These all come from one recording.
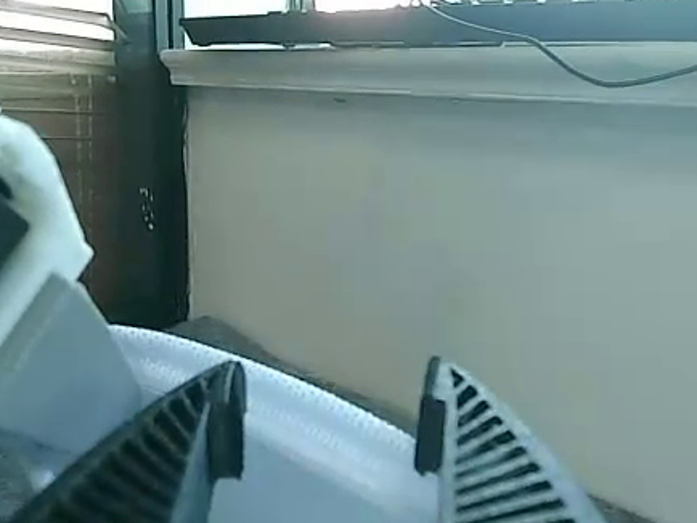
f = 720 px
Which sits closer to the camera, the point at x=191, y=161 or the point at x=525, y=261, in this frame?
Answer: the point at x=525, y=261
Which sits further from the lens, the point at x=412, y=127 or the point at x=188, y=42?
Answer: the point at x=188, y=42
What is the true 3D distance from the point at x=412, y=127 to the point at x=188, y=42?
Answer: 23.7 centimetres
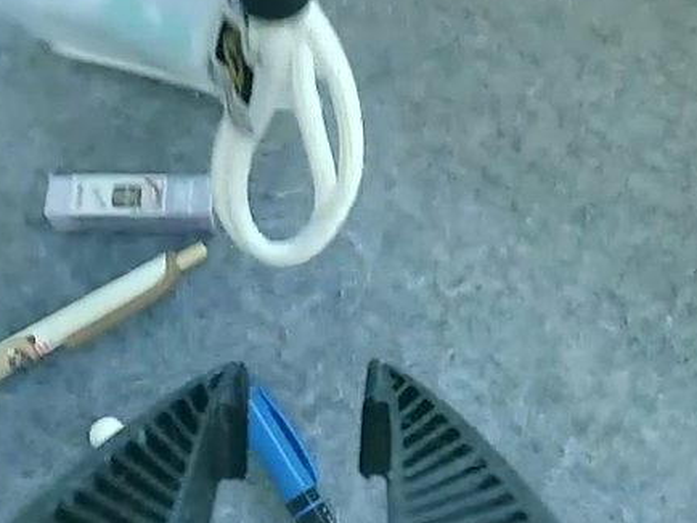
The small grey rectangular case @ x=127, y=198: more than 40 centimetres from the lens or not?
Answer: no
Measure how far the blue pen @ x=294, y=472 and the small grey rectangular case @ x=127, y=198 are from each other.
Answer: 11.1 centimetres
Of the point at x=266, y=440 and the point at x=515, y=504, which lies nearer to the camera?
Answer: the point at x=515, y=504
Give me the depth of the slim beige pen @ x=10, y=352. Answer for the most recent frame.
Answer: 23.4 centimetres
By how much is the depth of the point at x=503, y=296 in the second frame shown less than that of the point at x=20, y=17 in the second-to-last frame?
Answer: 31.7 centimetres
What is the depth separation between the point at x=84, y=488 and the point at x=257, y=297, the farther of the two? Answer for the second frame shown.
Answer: 16.9 centimetres
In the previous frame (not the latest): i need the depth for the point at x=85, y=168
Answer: 64.7 centimetres
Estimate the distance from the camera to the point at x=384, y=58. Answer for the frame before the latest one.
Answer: 46.0 centimetres
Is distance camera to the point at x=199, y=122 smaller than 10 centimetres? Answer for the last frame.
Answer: no
